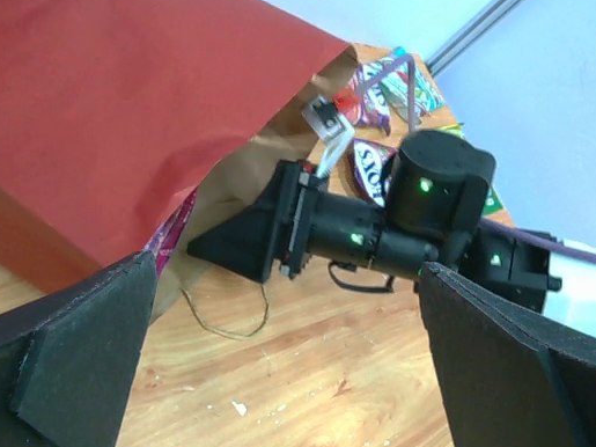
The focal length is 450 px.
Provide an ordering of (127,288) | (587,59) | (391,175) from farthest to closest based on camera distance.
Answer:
(587,59), (391,175), (127,288)

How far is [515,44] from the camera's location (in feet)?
2.716

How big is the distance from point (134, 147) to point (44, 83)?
68 mm

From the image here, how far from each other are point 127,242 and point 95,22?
15.4cm

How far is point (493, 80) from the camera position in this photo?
869 mm

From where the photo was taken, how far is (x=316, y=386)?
1.464 ft

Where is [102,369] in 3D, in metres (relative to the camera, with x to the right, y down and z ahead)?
(-0.047, 0.035, 0.109)

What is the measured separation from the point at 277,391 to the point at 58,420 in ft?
1.158

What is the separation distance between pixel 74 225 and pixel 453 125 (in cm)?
71.3

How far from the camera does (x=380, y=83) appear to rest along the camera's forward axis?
73.1cm

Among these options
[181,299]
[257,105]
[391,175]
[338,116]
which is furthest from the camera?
[181,299]

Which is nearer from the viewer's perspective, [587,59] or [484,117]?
[587,59]

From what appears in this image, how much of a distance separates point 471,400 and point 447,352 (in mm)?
18

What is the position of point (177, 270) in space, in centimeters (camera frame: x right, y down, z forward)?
(-11.1, 4.3, 41.4)

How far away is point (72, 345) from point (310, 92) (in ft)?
0.996

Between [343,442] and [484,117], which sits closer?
[343,442]

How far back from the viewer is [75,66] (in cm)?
26.6

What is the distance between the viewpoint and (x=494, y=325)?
0.310 ft

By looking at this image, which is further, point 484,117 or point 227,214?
point 484,117

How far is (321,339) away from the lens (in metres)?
0.474

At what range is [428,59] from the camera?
0.937 meters

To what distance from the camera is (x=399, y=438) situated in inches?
18.65

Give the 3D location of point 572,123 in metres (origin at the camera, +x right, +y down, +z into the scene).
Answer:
(0.471, -0.172, 0.775)
